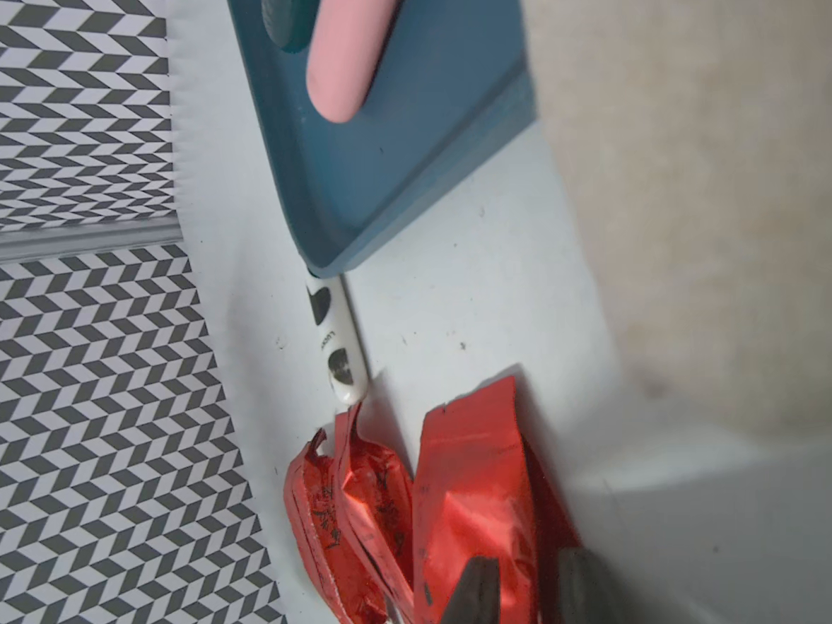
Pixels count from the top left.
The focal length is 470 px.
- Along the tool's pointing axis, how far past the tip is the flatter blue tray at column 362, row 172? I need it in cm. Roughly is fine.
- About 7 centimeters
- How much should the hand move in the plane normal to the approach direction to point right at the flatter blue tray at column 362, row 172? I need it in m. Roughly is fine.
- Left: 0.04 meters, then up: 0.06 meters
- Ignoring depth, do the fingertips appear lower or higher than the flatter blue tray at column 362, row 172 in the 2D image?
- Lower
